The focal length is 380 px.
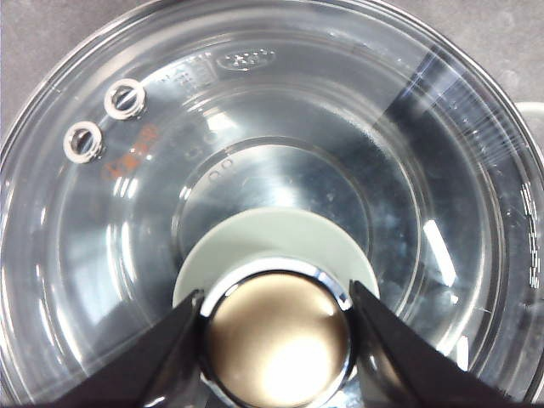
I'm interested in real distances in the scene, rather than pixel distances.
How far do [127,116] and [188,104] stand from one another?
0.116 feet

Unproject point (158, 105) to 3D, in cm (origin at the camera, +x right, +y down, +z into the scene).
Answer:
(-6.5, -5.1, 20.1)

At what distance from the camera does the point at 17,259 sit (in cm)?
17.0

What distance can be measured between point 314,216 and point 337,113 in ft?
0.40

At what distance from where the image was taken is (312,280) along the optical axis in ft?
0.31

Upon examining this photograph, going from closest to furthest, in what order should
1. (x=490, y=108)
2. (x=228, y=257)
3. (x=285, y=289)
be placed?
1. (x=285, y=289)
2. (x=228, y=257)
3. (x=490, y=108)

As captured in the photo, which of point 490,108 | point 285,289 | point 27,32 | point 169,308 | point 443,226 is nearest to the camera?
point 285,289

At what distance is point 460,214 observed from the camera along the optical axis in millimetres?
201

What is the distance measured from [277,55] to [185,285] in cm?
12.8

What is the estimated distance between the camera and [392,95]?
20.3cm

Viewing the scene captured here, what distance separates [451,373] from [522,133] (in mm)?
126

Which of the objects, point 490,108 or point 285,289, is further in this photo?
point 490,108

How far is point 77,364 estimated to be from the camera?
0.18 meters

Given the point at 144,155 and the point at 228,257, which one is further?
the point at 144,155

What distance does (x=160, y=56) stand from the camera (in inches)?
7.13

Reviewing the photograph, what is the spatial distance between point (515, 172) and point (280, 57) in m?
0.12

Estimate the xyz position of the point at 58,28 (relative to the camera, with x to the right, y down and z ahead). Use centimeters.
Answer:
(-16.6, -13.0, 28.7)

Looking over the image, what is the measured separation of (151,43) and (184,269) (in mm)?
109

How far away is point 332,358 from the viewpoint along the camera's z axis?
9.3 centimetres

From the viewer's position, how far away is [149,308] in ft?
0.76

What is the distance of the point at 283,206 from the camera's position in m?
0.26

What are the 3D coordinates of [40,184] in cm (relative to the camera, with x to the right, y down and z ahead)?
(-10.8, -0.8, 17.3)
